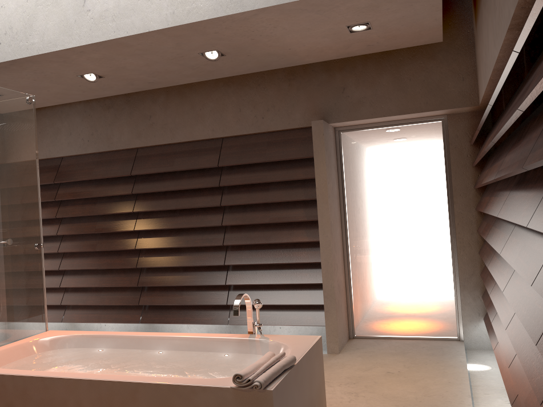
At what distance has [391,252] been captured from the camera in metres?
4.68

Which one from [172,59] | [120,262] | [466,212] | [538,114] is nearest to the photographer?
[538,114]

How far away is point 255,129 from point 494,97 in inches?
107

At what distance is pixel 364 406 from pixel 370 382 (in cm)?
43

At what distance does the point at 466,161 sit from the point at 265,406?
3123 mm

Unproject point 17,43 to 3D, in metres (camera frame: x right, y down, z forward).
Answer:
(-1.88, -1.18, 3.73)

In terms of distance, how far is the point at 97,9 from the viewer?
3496 millimetres

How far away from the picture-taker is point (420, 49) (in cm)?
431

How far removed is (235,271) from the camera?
4.86m

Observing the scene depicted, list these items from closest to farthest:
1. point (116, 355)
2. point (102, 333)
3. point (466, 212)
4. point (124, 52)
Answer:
point (116, 355) → point (102, 333) → point (124, 52) → point (466, 212)

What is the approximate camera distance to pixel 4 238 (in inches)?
131

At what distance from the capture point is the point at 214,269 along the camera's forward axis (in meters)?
4.95

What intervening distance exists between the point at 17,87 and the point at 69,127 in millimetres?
1026

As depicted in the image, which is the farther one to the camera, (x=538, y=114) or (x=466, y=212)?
(x=466, y=212)

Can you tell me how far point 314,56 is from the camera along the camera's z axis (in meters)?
4.17

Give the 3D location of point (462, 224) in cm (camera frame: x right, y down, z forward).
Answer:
(167, 18, 446)

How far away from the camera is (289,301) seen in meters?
4.63

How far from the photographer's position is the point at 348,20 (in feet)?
11.2

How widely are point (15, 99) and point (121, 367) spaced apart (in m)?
1.99

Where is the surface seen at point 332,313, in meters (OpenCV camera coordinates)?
(0.51, 0.94, 4.32)

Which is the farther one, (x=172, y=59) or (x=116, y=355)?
(x=172, y=59)

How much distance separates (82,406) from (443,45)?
3.76 metres

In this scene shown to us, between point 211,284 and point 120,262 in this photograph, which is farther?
point 120,262
